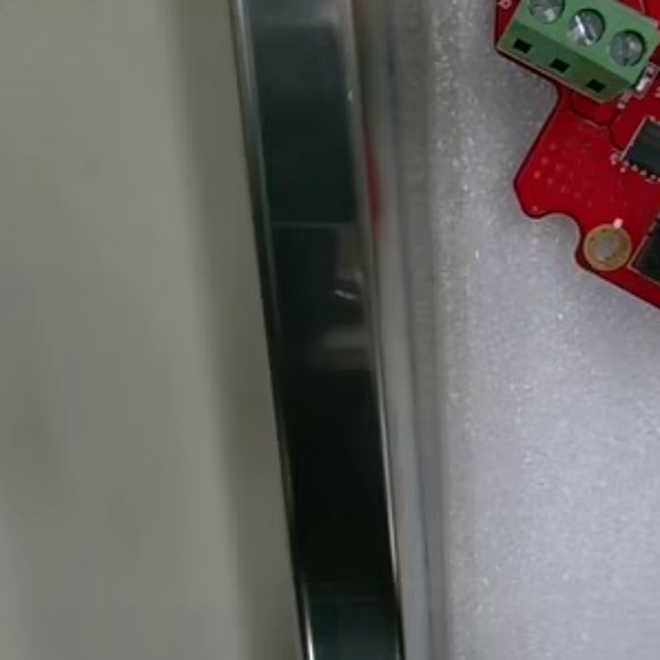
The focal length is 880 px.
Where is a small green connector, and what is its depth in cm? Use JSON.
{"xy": [559, 25], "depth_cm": 9.8}
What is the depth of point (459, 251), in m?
0.116
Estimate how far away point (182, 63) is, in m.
0.112
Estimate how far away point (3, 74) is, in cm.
11.2
